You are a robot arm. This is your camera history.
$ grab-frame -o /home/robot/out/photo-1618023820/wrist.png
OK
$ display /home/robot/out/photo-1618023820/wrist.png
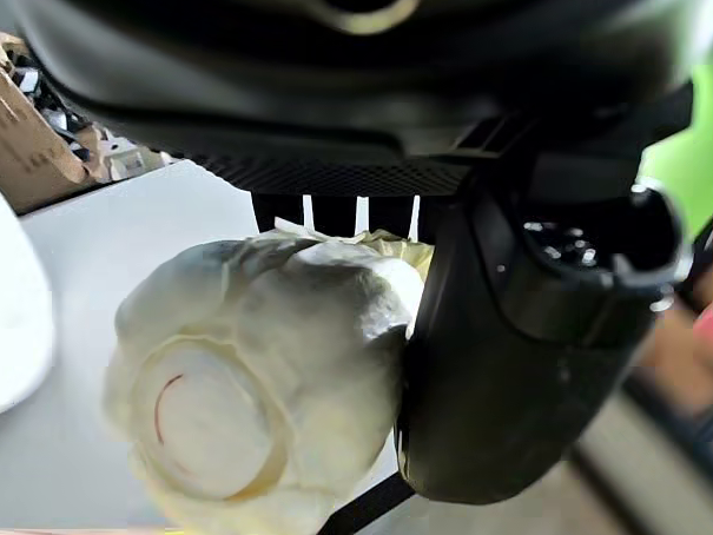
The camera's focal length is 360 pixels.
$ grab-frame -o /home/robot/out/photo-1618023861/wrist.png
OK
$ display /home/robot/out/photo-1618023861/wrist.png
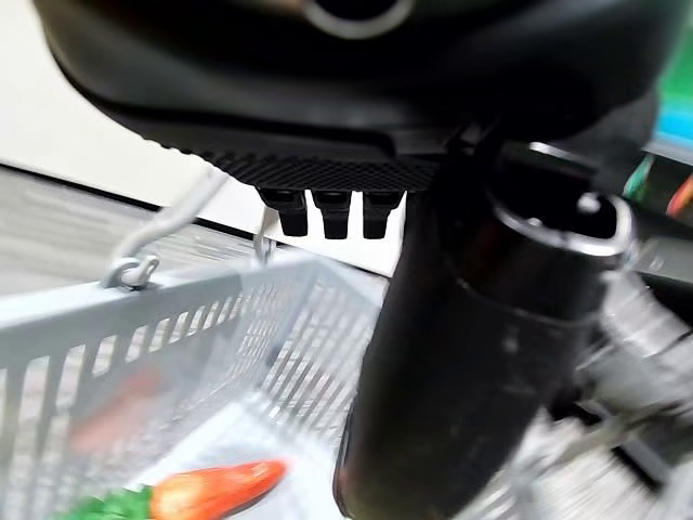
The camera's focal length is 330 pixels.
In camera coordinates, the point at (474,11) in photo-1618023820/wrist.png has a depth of 39 millimeters.
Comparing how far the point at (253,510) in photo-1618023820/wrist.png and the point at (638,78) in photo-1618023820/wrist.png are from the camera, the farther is the point at (253,510) in photo-1618023820/wrist.png.
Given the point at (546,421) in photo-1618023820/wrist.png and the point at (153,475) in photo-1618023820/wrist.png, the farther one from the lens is the point at (153,475) in photo-1618023820/wrist.png.
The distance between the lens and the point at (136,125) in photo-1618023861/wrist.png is 62 millimeters.
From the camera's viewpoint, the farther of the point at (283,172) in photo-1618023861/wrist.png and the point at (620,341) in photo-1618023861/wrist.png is the point at (620,341) in photo-1618023861/wrist.png.
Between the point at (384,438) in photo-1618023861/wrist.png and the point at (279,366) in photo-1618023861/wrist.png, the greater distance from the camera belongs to the point at (279,366) in photo-1618023861/wrist.png.
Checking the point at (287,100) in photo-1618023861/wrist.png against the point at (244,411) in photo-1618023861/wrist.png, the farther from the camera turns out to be the point at (244,411) in photo-1618023861/wrist.png.
